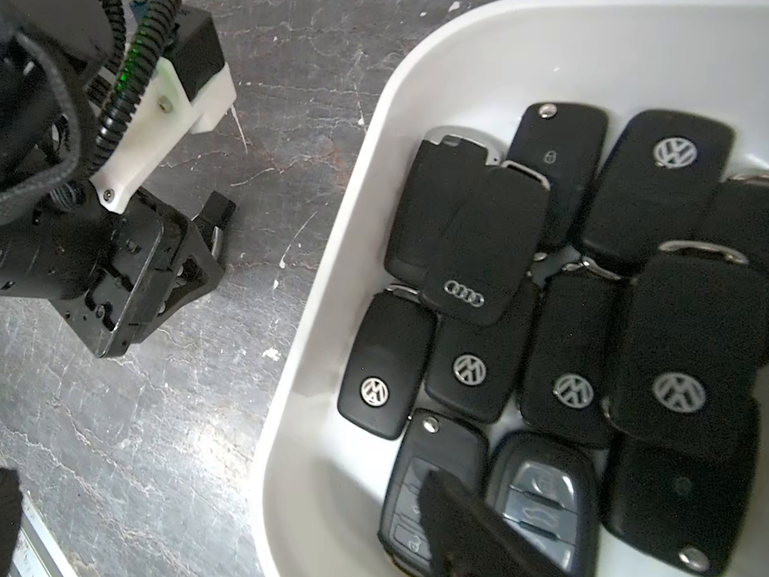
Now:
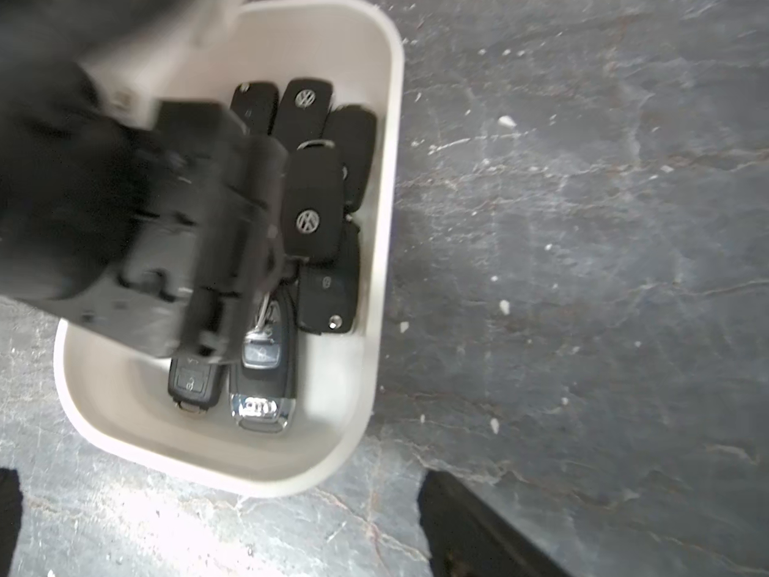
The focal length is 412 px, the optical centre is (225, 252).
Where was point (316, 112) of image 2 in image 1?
[691, 180]
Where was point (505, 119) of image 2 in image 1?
out of view
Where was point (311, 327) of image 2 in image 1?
[634, 545]
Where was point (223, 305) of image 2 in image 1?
moved
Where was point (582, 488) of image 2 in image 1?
out of view
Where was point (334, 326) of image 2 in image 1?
[685, 564]
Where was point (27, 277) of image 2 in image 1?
moved
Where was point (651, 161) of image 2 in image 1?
out of view
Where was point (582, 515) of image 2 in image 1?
out of view
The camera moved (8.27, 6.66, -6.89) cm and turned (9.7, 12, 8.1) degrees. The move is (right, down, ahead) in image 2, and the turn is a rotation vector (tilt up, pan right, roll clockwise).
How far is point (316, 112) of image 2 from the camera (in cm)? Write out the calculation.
Match in image 1: (691, 180)
Lens distortion: small, but non-square pixels can throw off triangulation
Estimated depth ≈ 26.9 cm
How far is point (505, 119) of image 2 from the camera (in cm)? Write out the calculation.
Match in image 1: out of view, so can't triangulate
Estimated depth ≈ 24.7 cm
